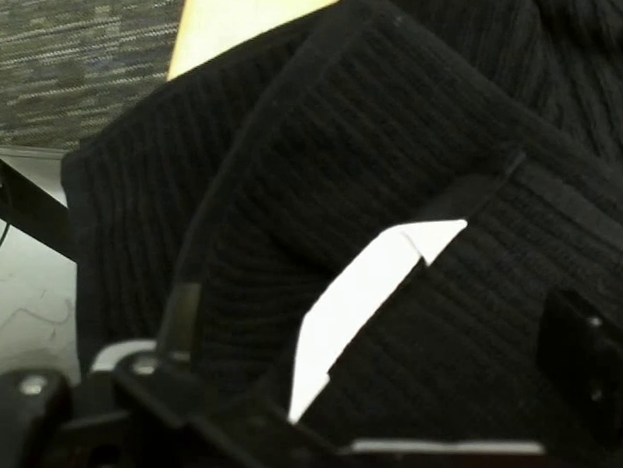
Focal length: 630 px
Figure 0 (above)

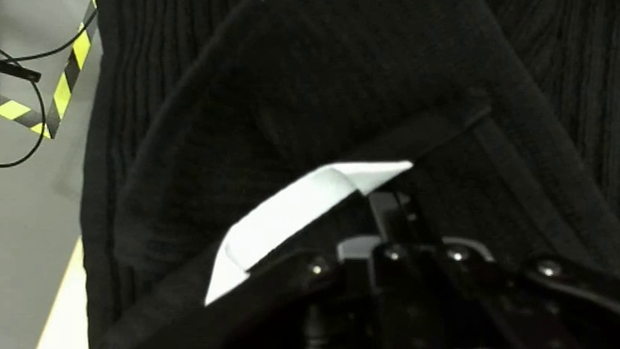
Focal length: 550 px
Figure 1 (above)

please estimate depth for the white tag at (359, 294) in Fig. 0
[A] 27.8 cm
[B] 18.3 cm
[B]
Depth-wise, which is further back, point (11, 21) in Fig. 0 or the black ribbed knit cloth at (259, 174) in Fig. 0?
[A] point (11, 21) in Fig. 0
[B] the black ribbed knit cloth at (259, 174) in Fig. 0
[A]
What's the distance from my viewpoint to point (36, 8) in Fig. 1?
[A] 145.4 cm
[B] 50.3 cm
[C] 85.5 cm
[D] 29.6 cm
[A]
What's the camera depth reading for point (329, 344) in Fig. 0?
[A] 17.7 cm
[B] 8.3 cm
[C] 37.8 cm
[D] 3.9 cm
[A]
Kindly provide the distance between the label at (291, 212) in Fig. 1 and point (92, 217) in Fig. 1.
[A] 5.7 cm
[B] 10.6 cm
[B]
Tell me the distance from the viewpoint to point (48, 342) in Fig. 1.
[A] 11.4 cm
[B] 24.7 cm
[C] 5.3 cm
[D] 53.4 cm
[B]
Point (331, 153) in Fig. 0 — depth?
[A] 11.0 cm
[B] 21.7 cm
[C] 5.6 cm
[B]
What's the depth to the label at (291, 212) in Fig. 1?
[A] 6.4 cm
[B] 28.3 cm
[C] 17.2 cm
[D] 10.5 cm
[C]
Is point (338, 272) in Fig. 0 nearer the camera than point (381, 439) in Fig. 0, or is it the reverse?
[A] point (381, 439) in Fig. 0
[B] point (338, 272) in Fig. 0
[A]
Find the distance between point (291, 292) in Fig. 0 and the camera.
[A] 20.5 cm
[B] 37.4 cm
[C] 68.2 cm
[A]
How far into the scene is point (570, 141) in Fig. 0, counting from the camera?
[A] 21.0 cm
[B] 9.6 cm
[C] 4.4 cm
[A]
